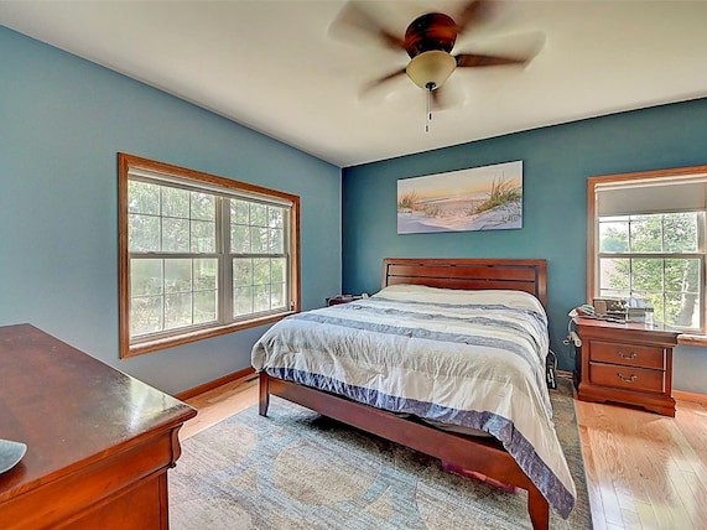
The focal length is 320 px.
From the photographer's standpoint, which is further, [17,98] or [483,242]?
[483,242]

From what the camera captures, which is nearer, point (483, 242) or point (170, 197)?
point (170, 197)

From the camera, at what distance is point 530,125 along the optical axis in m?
3.29

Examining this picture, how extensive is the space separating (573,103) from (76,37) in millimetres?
3799

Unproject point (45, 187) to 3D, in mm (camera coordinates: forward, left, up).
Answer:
(2172, 2002, 505)

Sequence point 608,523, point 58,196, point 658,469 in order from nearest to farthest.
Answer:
point 608,523, point 658,469, point 58,196

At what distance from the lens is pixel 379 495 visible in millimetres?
1697

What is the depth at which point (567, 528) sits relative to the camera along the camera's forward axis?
145 centimetres

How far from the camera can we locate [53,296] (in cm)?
221

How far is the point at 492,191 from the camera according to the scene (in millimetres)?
3631

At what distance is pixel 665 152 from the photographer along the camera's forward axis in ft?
9.13

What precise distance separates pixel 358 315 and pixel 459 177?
232 centimetres

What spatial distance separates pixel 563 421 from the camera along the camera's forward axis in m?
2.39

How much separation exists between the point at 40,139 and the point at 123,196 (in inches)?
20.9

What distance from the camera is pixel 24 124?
209cm

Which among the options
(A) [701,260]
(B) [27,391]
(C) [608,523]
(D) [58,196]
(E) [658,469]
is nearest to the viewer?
(B) [27,391]

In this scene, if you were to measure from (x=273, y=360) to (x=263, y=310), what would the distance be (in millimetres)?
1483

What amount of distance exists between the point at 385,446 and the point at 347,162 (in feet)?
12.2

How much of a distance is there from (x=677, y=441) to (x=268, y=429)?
113 inches

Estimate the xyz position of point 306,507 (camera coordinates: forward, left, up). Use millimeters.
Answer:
(1636, 235, -1229)

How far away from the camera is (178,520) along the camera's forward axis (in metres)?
1.57

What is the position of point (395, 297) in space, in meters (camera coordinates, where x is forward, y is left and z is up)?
(3.46, -0.47, -0.36)

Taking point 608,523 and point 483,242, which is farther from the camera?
point 483,242
